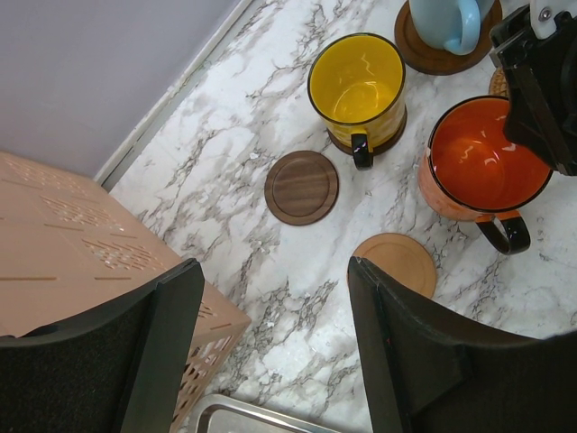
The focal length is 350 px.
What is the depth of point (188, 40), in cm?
48.8
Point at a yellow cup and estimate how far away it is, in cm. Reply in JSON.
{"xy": [357, 74], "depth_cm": 37.7}
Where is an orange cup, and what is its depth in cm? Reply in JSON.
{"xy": [478, 176], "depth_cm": 32.9}
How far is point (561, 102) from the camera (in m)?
0.183
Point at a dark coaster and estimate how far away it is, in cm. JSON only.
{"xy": [301, 187], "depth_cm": 41.2}
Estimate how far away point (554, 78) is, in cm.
17.9
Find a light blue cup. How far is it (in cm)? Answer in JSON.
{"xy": [447, 24], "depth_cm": 32.9}
